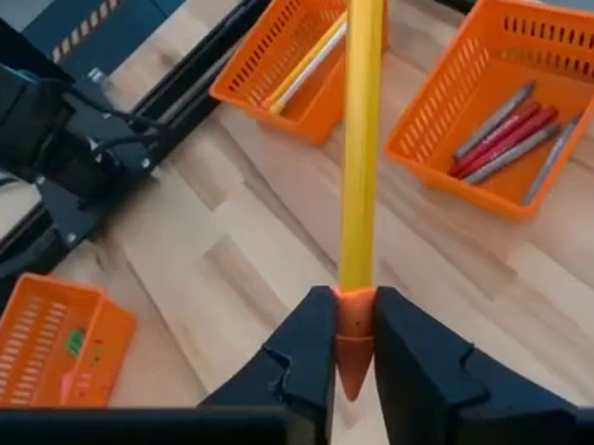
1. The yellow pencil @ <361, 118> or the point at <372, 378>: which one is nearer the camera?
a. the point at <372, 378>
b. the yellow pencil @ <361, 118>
b
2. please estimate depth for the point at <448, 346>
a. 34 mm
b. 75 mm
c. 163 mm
b
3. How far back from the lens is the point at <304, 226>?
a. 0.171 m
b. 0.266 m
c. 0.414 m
c
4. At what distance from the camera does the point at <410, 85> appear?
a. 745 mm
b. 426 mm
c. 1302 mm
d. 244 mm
b
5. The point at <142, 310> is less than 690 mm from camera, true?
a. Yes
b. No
a
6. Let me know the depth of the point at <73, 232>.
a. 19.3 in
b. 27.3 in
a
